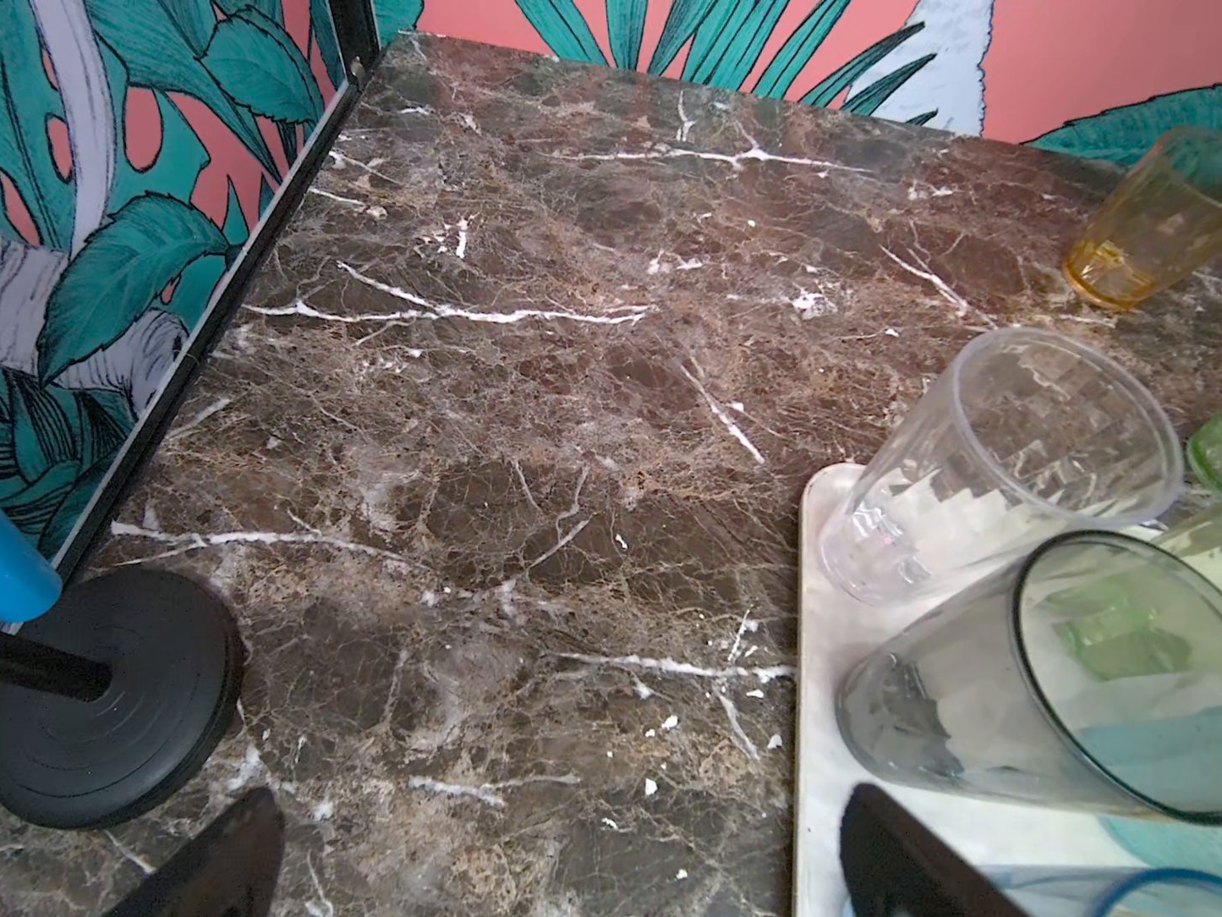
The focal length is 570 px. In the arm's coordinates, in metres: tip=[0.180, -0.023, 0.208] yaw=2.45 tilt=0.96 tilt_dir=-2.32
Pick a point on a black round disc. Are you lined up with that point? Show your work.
Black round disc: at (79, 763)
Going straight down, the gripper lands at: (523, 814)
Offset right in the image ≈ -0.202 m
Offset up in the image ≈ 0.020 m
Image right, in the arm's axes = (cos(yaw), sin(yaw)) = (cos(2.45), sin(2.45)) = (-0.770, 0.638)
Image up, in the arm's axes = (-sin(yaw), cos(yaw)) = (-0.638, -0.770)
Move = offset right · image right + offset up · image up = -0.202 · (-0.770, 0.638) + 0.020 · (-0.638, -0.770) = (0.143, -0.144) m
New position = tip + move = (0.180, -0.023) + (0.143, -0.144) = (0.323, -0.167) m
Distance to move = √(0.143² + (-0.144)²) = 0.203 m
Lined up (within 0.02 m)? 0.203 ≥ 0.02, so no
